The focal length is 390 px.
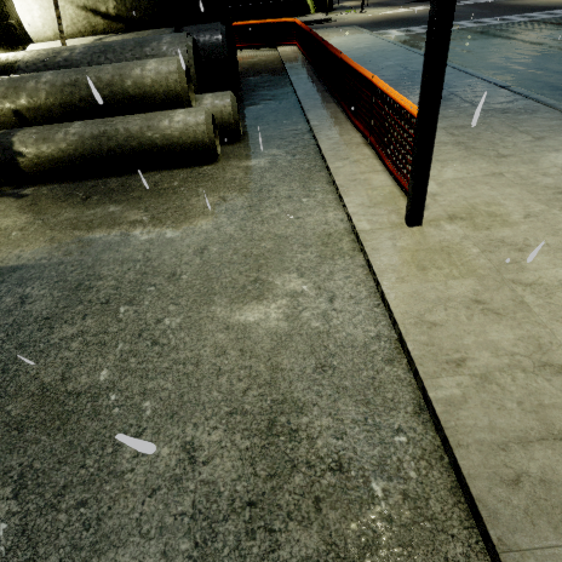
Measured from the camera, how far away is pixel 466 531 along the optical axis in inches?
88.4

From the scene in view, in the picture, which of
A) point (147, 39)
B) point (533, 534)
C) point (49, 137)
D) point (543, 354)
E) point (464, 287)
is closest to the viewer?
point (533, 534)

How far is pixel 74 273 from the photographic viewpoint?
17.1 ft

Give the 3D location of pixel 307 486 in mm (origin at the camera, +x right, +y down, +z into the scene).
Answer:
(184, 1435, 2572)

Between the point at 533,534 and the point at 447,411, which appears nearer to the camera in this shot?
the point at 533,534

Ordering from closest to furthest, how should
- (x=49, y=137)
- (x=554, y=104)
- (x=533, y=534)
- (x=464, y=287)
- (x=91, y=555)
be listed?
(x=533, y=534) → (x=91, y=555) → (x=464, y=287) → (x=49, y=137) → (x=554, y=104)

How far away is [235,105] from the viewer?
347 inches

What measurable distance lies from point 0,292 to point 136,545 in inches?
158

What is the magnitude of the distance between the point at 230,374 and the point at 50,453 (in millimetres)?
1546

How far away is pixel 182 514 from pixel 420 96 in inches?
176

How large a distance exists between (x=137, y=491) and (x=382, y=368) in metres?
2.17

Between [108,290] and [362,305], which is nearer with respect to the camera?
[362,305]

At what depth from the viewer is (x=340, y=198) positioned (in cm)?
608

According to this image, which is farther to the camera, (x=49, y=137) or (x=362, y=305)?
(x=49, y=137)

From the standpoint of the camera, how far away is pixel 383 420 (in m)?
2.93

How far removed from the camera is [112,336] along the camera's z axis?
4.08 meters

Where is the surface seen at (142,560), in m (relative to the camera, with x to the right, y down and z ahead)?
(-0.87, 1.76, 2.30)

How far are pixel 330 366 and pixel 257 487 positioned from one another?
4.06 feet

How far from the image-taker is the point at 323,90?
12.0 meters

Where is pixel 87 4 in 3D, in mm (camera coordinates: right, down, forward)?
(-5260, -7477, 11404)

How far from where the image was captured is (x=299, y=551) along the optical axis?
7.36 ft

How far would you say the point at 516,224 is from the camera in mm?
4820

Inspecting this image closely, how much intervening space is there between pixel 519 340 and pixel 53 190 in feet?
26.9
